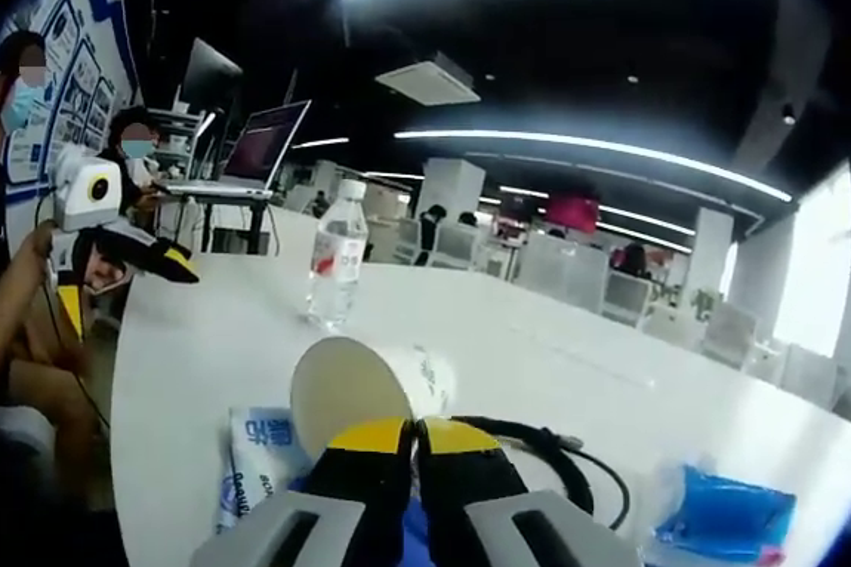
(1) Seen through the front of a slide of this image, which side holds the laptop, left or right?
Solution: left
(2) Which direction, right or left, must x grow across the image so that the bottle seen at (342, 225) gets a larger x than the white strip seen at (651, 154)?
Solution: left
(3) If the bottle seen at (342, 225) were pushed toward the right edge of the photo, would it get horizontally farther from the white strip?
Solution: no
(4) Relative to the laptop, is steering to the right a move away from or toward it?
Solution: away from
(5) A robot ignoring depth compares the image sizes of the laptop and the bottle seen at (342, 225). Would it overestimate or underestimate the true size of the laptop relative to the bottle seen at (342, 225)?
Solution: underestimate
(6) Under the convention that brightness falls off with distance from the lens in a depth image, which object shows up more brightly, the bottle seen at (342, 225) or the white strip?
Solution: the bottle
